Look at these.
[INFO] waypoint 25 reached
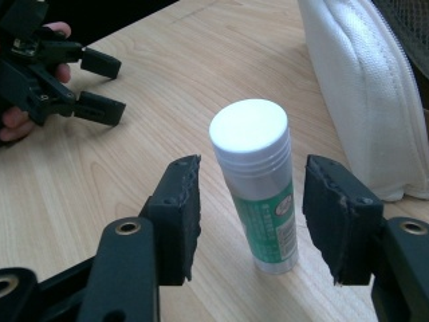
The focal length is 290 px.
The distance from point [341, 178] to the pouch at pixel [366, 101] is 50mm.
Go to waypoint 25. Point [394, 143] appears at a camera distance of 124mm.
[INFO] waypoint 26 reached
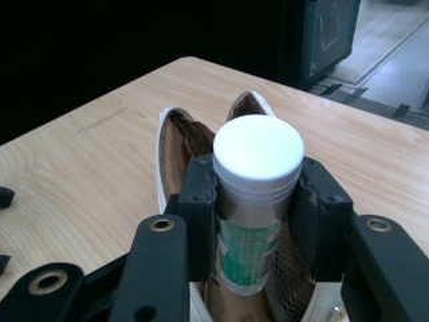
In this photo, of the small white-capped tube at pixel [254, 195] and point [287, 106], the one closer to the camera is the small white-capped tube at pixel [254, 195].
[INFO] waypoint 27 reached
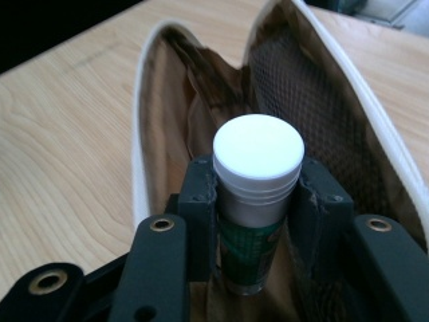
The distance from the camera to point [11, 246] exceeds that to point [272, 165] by 144mm.
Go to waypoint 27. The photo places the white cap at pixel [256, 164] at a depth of 79mm.
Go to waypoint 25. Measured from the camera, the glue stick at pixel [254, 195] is 100mm away.
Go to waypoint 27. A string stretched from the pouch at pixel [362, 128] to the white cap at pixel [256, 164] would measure 54mm.
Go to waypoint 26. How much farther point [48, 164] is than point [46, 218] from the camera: 70mm.
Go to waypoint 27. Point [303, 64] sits 158mm from the camera.
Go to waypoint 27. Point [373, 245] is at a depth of 60mm.
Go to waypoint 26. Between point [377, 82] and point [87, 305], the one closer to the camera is point [87, 305].
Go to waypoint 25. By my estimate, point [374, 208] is 69mm from the camera.
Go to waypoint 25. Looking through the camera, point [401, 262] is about 59mm away.
